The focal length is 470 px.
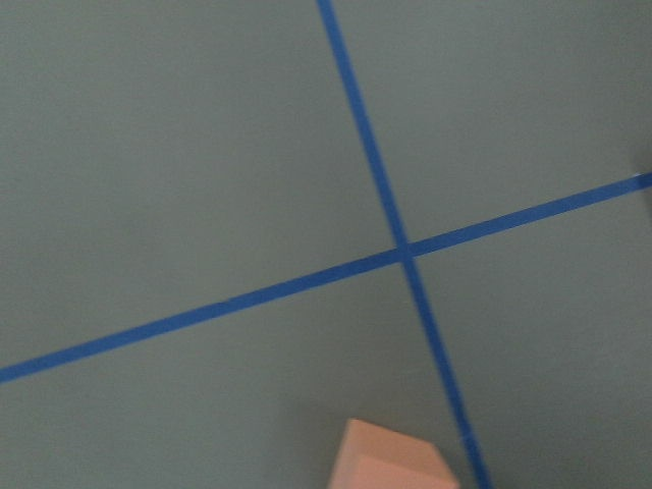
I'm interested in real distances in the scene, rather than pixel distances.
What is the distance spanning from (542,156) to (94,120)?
1.046 feet

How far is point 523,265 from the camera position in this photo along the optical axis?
1.110ft

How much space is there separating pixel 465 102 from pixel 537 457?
10.28 inches

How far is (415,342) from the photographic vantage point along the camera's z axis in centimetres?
33.8

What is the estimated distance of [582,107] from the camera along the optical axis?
337 millimetres

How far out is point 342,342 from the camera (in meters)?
0.34

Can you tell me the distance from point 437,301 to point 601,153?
0.16m

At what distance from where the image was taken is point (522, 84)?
336 mm

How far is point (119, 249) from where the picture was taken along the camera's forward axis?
0.33 m

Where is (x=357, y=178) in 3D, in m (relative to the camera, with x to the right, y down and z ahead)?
(0.022, -0.048, 0.336)

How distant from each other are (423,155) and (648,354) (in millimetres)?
218

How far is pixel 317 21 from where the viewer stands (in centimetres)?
33.4

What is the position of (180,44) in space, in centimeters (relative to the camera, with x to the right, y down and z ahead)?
(-10.2, -14.2, 33.3)

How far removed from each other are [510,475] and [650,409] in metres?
0.11

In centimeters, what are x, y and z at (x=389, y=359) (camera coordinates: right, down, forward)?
(4.5, 8.1, 33.8)

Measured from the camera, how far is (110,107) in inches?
13.10

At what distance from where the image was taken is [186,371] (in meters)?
0.34

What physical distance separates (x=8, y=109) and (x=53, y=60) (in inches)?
1.84
